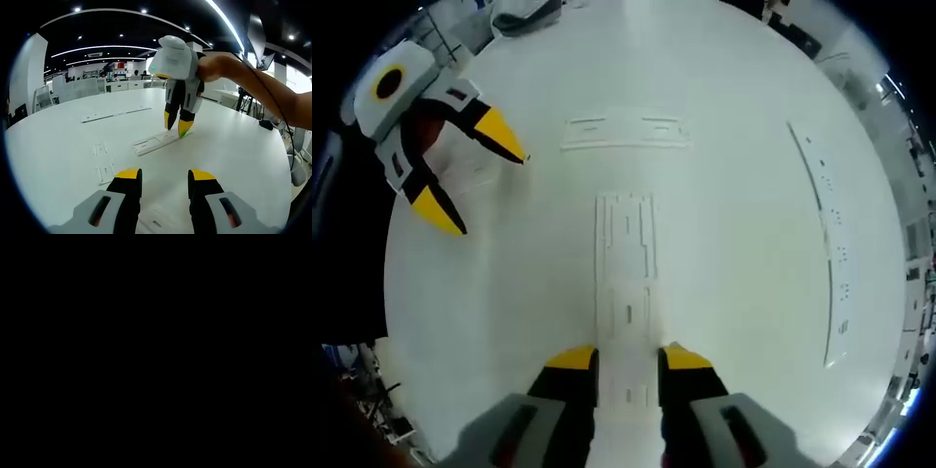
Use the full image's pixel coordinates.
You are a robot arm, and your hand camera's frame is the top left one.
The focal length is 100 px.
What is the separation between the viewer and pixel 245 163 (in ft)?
0.505

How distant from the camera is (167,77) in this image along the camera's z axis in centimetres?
16.8

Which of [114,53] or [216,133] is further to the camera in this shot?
[114,53]

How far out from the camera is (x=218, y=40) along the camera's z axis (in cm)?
277.9

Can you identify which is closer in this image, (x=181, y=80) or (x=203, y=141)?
(x=181, y=80)

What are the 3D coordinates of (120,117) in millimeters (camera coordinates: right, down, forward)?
(-153, -14, 344)

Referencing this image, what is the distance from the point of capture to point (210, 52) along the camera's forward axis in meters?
4.023

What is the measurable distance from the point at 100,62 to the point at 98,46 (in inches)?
93.54

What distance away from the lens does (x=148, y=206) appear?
0.309 feet

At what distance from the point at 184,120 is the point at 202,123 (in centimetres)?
14.6

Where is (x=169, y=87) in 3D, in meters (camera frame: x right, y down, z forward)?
(0.014, -0.076, 0.230)

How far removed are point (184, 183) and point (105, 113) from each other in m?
0.381

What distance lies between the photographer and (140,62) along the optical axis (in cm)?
569.8

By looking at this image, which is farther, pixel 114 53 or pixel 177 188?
pixel 114 53

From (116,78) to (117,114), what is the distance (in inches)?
232.03

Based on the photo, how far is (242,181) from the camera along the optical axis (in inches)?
4.61

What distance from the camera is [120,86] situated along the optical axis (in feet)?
6.887
